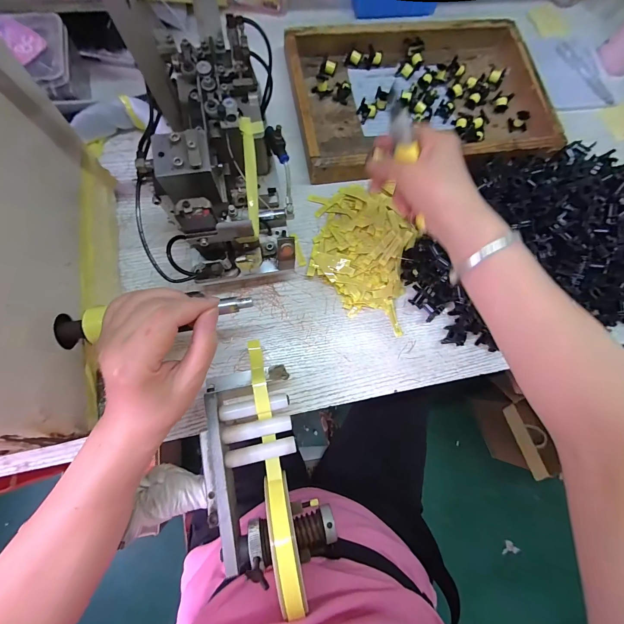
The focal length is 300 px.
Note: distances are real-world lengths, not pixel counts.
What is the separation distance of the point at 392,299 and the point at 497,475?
37.95 inches

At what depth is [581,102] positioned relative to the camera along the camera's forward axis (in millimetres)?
474

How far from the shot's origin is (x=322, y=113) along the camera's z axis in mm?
431

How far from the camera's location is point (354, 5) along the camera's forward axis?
0.48 metres

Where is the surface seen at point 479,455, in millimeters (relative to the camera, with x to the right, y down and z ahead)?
(577, 492, 1048)

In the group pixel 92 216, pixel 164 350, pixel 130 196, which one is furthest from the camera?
pixel 130 196

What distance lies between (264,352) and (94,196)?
0.801ft

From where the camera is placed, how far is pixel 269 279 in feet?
1.23

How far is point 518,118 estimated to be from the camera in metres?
0.44

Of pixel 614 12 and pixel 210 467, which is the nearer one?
pixel 210 467

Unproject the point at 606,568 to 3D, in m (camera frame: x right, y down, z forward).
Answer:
(0.180, 0.157, 0.186)

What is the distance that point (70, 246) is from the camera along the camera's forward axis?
0.899ft

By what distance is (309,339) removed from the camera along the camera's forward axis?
359mm

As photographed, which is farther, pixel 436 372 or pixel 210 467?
pixel 436 372

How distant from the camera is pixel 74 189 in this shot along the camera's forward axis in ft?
0.97

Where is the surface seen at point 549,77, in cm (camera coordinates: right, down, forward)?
(38.5, -37.8, 49.3)

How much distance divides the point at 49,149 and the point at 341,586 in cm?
47.3

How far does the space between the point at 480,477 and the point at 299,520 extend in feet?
3.36

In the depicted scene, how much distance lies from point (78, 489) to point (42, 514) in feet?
0.13

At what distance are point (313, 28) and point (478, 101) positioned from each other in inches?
10.14

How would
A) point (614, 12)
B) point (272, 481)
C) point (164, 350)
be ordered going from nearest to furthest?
point (164, 350)
point (272, 481)
point (614, 12)

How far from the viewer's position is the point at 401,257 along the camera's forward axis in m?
0.37
